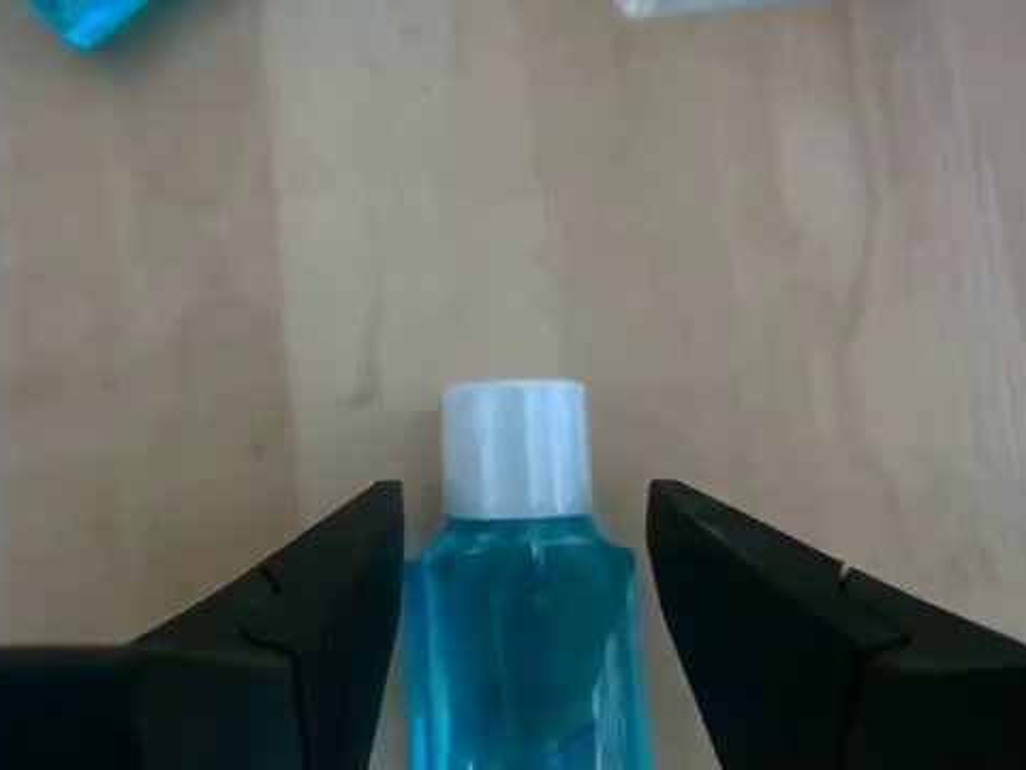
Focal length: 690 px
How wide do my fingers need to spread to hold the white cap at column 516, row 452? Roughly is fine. It's about 2 cm across.
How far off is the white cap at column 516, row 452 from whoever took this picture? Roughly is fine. It's about 10 cm away.
